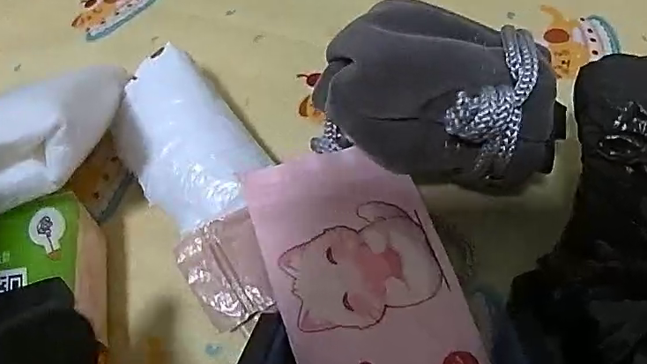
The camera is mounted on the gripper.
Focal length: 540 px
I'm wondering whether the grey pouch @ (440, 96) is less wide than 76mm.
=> yes
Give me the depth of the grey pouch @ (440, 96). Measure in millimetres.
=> 115mm
